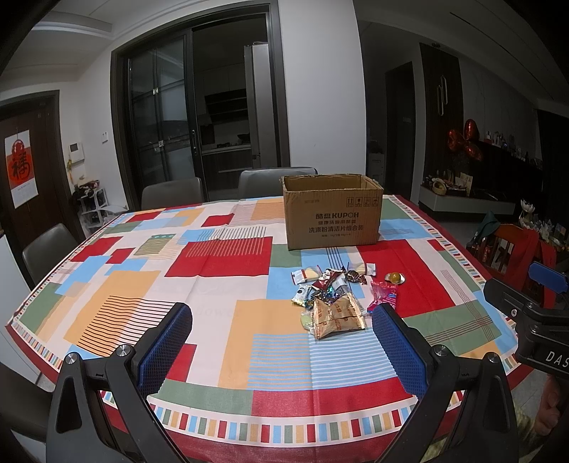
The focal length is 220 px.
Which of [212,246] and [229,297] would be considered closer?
[229,297]

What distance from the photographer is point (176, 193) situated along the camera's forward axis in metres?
0.96

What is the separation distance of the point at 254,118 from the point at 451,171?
2.45m

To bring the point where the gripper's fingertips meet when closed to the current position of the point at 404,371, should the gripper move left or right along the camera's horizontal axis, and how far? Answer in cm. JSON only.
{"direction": "right", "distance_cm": 4.9}

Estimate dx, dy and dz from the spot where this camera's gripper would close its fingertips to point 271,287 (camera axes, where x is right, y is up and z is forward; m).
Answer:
(-0.021, -0.053, 0.289)

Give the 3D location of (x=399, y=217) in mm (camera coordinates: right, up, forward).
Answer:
(401, 85, 668)

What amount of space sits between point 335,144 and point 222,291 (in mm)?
1436

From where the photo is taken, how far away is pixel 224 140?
3.56 meters

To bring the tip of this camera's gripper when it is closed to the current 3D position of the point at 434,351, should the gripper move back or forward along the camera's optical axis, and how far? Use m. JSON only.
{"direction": "back", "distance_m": 0.071}

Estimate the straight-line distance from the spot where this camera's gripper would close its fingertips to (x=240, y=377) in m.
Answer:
0.20

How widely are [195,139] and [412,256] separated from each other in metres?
1.71

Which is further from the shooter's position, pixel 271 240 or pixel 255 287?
pixel 271 240

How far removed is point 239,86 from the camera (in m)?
2.84

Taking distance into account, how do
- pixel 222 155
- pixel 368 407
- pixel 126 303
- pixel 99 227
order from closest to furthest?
pixel 368 407 < pixel 126 303 < pixel 99 227 < pixel 222 155

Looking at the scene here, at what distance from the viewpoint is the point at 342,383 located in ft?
0.78

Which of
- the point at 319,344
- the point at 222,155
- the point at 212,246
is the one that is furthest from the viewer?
the point at 222,155

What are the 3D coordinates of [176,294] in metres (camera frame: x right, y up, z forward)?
(-0.220, -0.108, 0.412)

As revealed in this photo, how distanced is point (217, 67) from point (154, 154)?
237.2cm

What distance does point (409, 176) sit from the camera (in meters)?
2.63

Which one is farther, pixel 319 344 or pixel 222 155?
pixel 222 155

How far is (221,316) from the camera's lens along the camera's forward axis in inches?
14.08

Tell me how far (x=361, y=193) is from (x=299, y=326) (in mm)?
311

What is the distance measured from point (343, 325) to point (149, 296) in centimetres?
39.3

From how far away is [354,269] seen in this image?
44.4 centimetres

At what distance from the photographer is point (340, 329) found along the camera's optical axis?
30.2 centimetres

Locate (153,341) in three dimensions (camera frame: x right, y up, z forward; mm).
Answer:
(-51, -40, 70)

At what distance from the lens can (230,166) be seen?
340.0 centimetres
